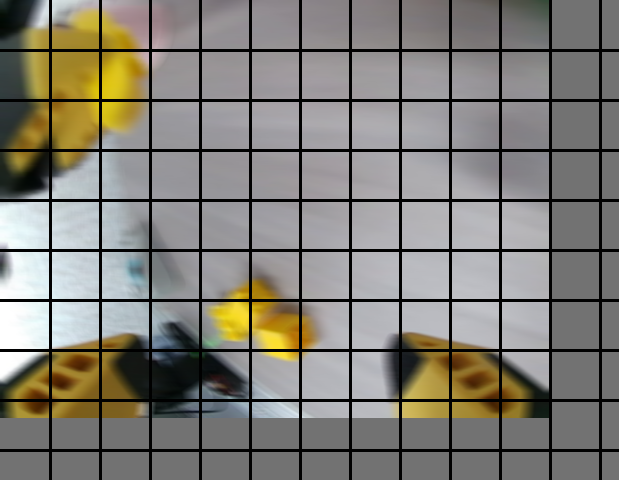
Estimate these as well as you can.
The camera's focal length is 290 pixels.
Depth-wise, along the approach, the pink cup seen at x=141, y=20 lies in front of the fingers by 9.8 inches.
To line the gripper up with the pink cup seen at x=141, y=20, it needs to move 5.8 inches to the left.
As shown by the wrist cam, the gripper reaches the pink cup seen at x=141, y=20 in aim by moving up.
